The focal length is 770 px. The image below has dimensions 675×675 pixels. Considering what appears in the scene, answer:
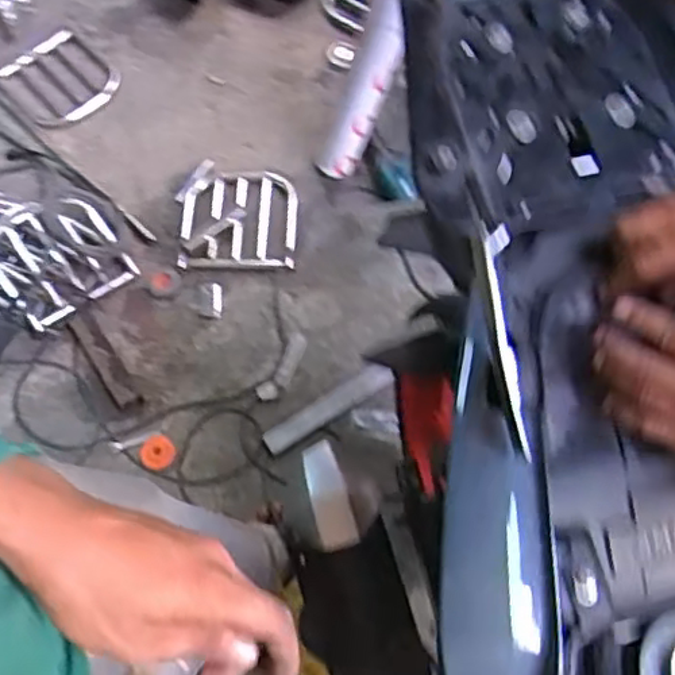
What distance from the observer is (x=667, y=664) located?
0.59 m

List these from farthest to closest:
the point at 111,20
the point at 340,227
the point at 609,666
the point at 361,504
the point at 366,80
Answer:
the point at 111,20 → the point at 340,227 → the point at 366,80 → the point at 361,504 → the point at 609,666

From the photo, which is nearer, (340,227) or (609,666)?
(609,666)

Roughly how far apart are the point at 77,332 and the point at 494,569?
1.17 m

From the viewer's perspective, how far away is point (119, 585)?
364 mm

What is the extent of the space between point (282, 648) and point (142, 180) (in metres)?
1.51

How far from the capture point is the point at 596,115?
597 millimetres

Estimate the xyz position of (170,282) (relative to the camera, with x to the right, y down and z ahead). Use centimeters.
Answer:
(-34.8, -11.4, 161.1)

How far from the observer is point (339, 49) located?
74.53 inches

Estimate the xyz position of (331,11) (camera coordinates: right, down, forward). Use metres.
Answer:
(-0.015, -0.806, 1.920)

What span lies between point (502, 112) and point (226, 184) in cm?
117.9

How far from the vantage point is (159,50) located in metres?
1.91

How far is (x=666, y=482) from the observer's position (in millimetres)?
588

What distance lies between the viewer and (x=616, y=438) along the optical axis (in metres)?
0.58

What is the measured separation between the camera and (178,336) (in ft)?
5.11

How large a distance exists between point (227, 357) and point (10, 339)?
0.44 m

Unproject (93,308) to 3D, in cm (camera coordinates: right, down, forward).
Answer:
(-49.7, -5.9, 157.6)

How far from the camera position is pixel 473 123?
0.60 m

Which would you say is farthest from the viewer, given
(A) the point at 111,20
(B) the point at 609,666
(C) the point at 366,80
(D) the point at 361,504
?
(A) the point at 111,20

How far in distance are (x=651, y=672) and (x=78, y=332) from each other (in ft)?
4.15

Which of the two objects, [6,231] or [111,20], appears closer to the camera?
[6,231]

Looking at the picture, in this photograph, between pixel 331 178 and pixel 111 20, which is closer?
pixel 331 178

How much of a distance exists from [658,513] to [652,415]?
0.09 metres
